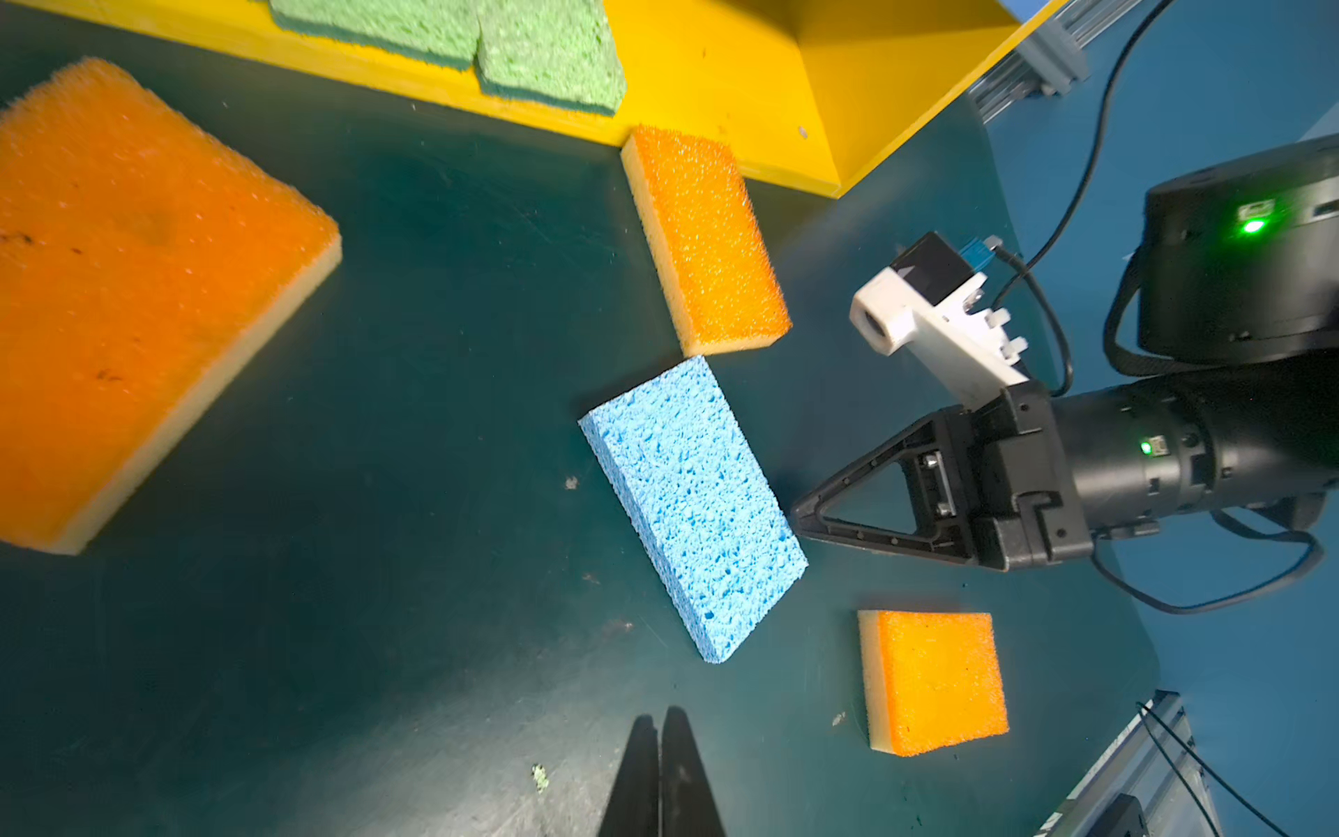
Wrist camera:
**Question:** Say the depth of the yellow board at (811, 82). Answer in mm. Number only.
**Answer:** 356

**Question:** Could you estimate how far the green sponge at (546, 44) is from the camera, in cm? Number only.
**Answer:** 20.6

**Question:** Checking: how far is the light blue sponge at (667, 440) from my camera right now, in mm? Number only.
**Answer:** 215

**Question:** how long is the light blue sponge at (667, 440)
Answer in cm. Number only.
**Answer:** 11.5

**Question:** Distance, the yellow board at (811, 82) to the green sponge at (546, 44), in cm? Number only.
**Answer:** 24.3

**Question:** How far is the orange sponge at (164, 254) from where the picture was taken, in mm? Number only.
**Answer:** 133

